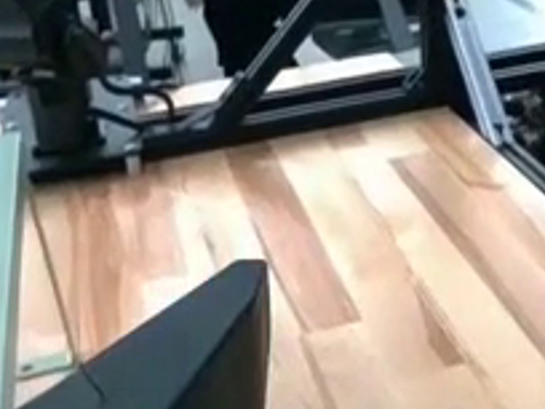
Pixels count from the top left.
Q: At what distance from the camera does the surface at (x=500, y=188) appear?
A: approximately 0.686m
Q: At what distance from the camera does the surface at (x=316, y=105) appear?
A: approximately 0.836m
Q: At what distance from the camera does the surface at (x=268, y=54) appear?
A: approximately 0.786m
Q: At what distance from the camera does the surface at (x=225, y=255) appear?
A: approximately 0.651m
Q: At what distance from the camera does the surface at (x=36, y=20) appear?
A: approximately 0.707m
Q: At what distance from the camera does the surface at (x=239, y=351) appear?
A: approximately 0.088m
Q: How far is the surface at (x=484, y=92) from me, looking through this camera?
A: approximately 0.769m
